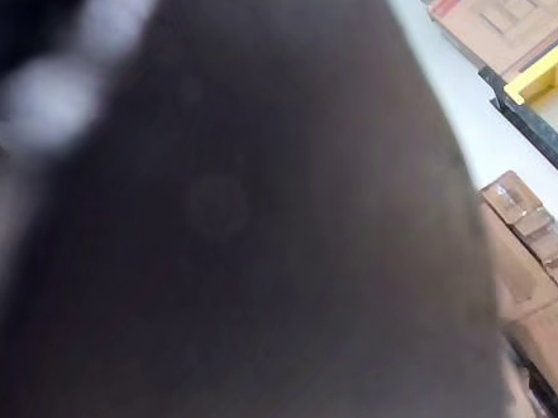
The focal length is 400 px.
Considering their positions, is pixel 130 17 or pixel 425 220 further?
pixel 425 220

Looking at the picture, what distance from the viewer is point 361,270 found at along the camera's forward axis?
0.257 feet

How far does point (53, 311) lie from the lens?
0.157ft

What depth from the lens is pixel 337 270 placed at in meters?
0.069

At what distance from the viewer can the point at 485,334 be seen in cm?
9.0

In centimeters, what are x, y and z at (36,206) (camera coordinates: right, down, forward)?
(-3.4, 0.0, 5.2)

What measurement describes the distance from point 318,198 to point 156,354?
0.033m

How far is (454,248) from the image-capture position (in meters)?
0.104

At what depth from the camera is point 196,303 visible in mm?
50

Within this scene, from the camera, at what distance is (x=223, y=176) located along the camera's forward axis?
0.055 m

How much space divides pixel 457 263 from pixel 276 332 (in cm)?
6.3

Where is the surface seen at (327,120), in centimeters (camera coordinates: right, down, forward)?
(0.9, -1.6, 7.4)

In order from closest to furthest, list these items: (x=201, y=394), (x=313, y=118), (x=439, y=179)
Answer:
(x=201, y=394) → (x=313, y=118) → (x=439, y=179)

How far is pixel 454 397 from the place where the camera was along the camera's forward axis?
0.272 ft

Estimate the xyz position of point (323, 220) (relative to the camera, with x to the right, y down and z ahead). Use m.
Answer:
(0.007, 0.002, 0.065)

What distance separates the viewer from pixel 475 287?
98 mm

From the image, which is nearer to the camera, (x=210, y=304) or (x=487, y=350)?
(x=210, y=304)

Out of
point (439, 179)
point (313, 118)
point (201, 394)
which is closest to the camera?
point (201, 394)

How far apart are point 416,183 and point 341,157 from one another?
32mm

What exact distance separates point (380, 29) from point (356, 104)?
18mm

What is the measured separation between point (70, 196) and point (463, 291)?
85mm

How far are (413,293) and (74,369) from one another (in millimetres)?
71

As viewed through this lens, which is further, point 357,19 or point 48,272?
point 357,19
